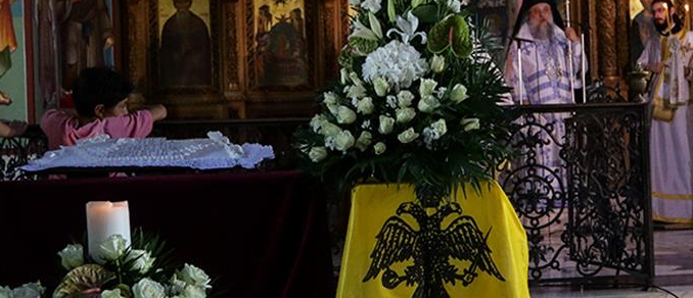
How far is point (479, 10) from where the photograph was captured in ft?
40.5

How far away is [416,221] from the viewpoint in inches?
163

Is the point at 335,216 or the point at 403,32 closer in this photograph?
the point at 403,32

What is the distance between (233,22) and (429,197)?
26.9ft

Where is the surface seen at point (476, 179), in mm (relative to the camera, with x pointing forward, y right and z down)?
(4020, 466, 108)

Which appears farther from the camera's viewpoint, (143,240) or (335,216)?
(335,216)

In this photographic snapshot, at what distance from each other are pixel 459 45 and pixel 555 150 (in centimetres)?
566

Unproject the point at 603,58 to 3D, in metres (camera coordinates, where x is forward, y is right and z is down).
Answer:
(12.14, 2.79, -0.98)

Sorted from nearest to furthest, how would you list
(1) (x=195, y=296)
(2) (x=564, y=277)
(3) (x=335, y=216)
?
(1) (x=195, y=296) < (2) (x=564, y=277) < (3) (x=335, y=216)

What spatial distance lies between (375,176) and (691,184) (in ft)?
19.4

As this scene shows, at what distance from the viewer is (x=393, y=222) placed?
163 inches

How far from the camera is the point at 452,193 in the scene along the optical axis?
4.11 m

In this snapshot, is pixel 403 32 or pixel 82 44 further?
pixel 82 44

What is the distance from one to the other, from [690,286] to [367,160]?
2.43m

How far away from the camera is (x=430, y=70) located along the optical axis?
4111 mm

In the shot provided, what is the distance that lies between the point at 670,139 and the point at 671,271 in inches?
135

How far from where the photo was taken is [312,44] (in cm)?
1223

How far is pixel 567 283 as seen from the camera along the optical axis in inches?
225

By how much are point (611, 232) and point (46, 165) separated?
2.84m

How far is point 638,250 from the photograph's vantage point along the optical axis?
18.3 feet

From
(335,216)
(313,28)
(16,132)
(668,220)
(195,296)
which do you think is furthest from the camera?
(313,28)

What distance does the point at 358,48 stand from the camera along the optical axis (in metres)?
4.21

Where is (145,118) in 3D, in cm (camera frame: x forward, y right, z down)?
(486, -86, -13)
